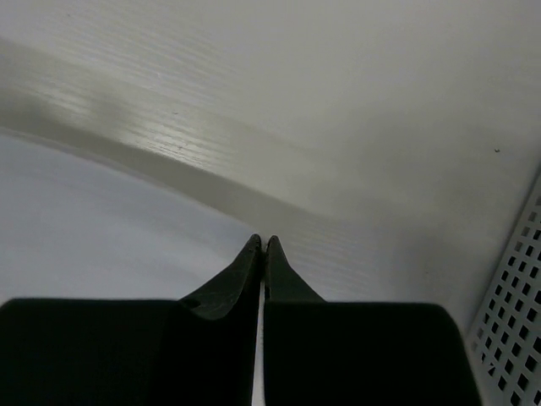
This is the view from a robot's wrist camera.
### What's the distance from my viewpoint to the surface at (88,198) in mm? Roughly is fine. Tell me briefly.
Depth: 216 millimeters.

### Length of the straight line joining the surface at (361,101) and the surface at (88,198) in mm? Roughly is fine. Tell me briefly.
About 190 millimeters.

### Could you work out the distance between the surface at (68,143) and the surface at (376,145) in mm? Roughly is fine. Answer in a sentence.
I'd say 200 millimeters.

